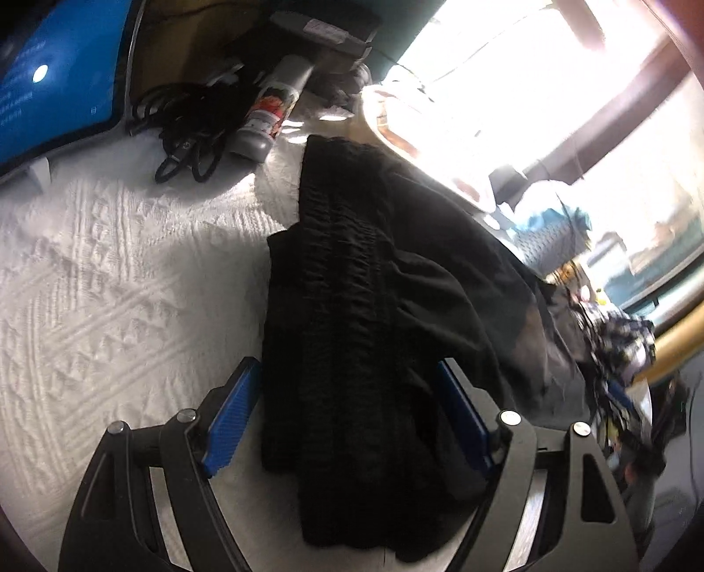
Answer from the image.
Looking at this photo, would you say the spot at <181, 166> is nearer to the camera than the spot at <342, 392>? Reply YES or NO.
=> NO
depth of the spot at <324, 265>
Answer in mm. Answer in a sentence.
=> Looking through the camera, the spot at <324, 265> is about 112mm away.
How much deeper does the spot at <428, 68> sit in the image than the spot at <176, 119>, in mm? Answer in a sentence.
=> From the camera, the spot at <428, 68> is more distant than the spot at <176, 119> by 111mm.
